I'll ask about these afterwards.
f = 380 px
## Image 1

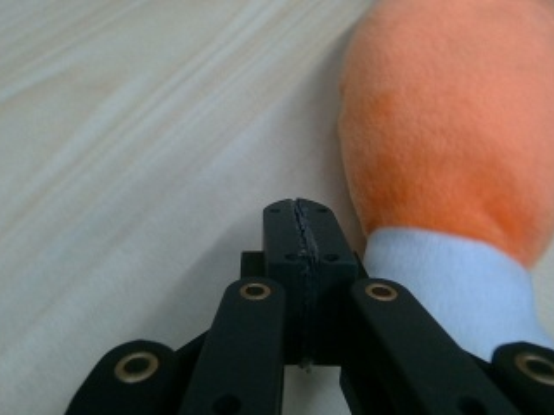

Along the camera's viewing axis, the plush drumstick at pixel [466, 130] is 4.6 in out.
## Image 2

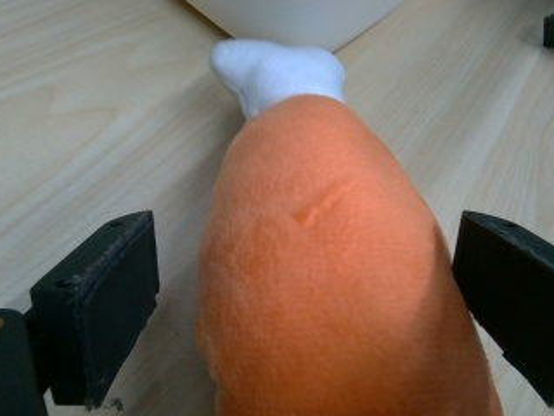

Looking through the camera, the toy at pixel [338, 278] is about 3.2 in away.
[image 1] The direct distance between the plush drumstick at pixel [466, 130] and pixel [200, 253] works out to 3.6 in.
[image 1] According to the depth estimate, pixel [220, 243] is 4.8 in from the camera.
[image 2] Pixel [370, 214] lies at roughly 3.5 in from the camera.
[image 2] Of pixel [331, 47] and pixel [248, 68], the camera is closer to pixel [248, 68].
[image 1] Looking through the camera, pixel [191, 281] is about 4.6 in away.
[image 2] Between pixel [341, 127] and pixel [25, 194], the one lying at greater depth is pixel [25, 194].
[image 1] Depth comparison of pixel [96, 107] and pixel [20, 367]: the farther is pixel [96, 107].
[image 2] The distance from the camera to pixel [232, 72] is 4.8 in.
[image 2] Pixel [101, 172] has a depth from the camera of 5.0 in.
